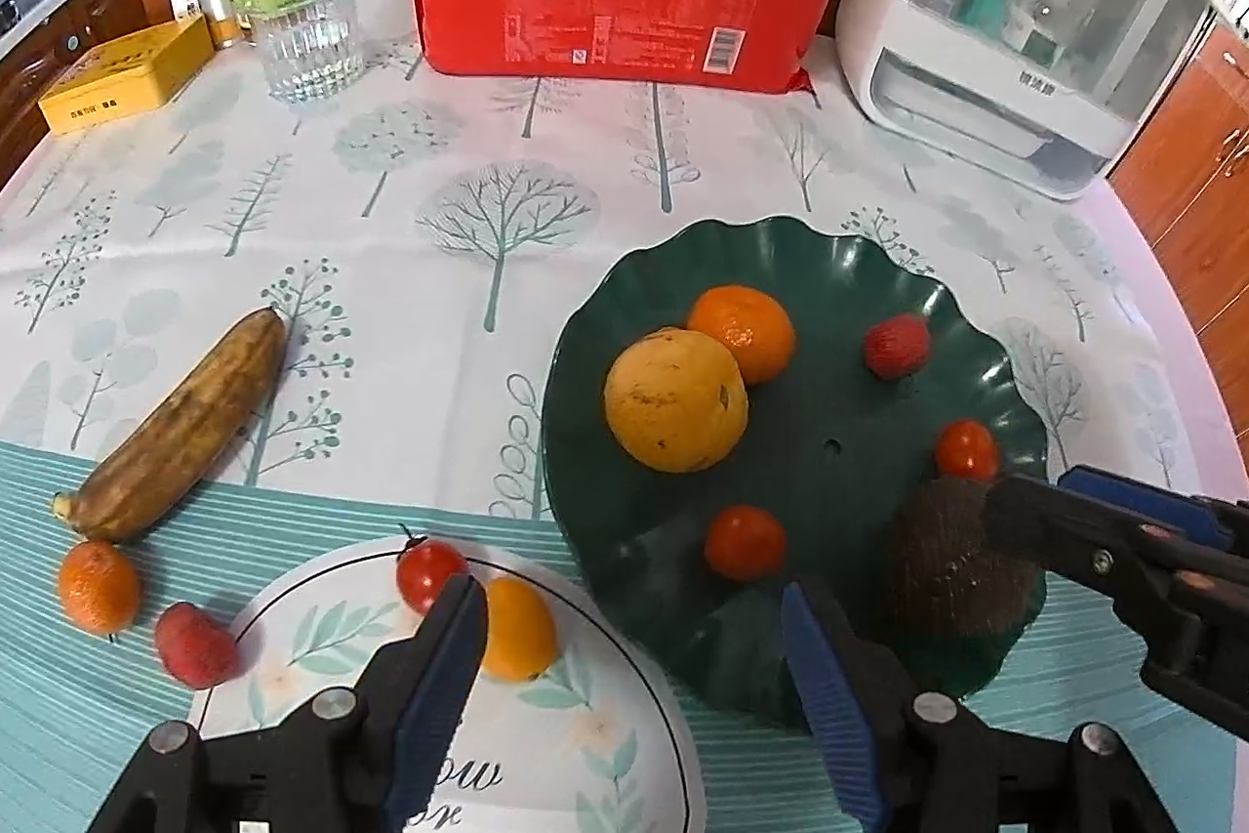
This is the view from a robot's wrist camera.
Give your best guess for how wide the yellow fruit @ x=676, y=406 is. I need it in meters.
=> roughly 0.052 m
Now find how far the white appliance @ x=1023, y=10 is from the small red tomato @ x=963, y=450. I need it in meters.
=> roughly 0.346 m
